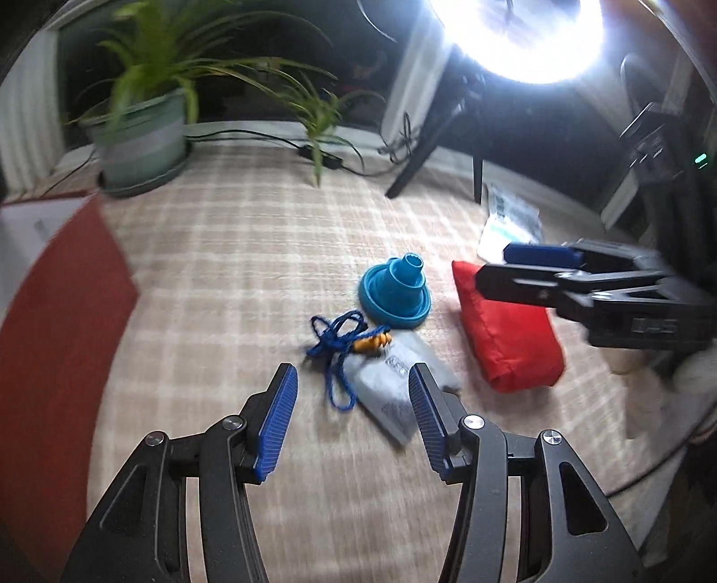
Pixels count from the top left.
[request] Along the viewing direction, how far away is point (x=460, y=191)? Roughly is fine.
[reply] Point (x=460, y=191) sits about 401 millimetres away.
[request] Along the viewing direction, how far away is point (x=173, y=428)? Roughly is fine.
[reply] Point (x=173, y=428) sits about 130 millimetres away.
[request] Along the viewing direction, how far away is point (x=235, y=91)? Roughly is fine.
[reply] Point (x=235, y=91) sits about 308 millimetres away.
[request] Along the viewing direction, how far away is point (x=505, y=360)? Roughly is fine.
[reply] Point (x=505, y=360) sits about 176 millimetres away.
